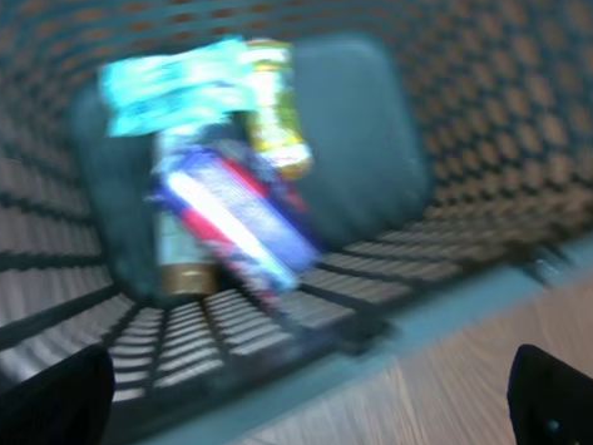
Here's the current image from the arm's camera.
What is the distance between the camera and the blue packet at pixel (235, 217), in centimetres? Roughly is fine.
27 cm
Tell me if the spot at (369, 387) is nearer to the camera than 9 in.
No
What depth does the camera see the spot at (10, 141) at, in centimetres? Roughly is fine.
25 cm
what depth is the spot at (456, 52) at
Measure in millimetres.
396 mm
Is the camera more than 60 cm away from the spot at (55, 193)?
No
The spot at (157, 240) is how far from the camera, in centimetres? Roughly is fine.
39 cm
